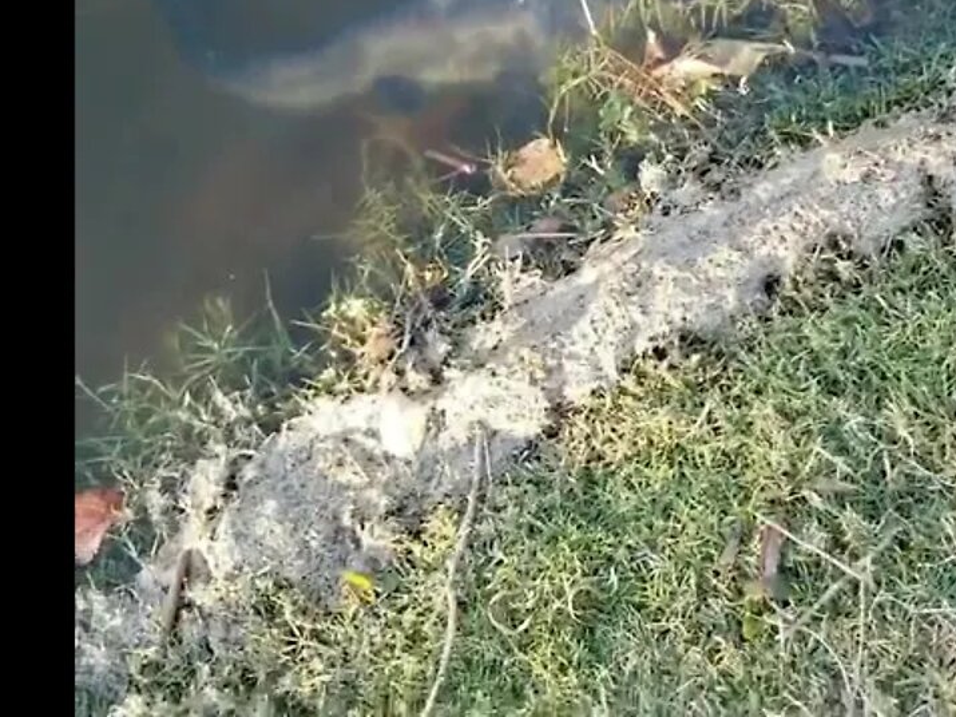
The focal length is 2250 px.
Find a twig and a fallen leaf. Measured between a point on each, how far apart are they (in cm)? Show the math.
Twig: at (812, 550), depth: about 264.1 cm
Fallen leaf: at (720, 59), depth: about 268.7 cm
Gap across the image: about 58.9 cm
Depth gap = 268.7 - 264.1 = 4.6 cm
Distance = sqrt(gap across the image^2 + depth gap^2) = sqrt(58.9^2 + 4.6^2) = 59.1 cm
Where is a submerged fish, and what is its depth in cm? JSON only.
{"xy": [404, 34], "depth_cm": 268.6}
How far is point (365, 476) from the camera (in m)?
2.681
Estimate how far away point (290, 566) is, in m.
2.679
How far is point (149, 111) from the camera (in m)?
2.672
